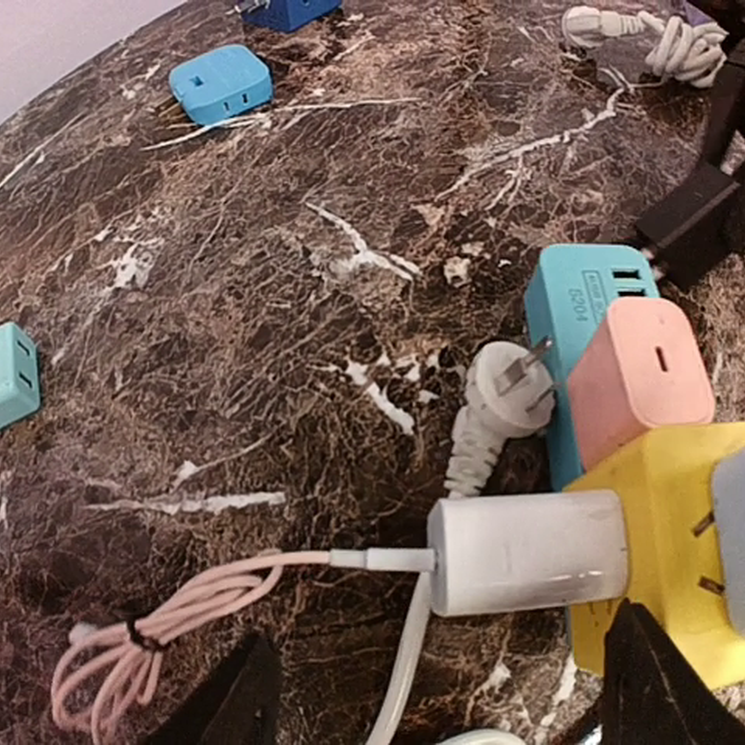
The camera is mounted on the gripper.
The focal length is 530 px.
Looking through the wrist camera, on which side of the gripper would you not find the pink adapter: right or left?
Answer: left
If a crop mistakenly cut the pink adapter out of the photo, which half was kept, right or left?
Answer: left
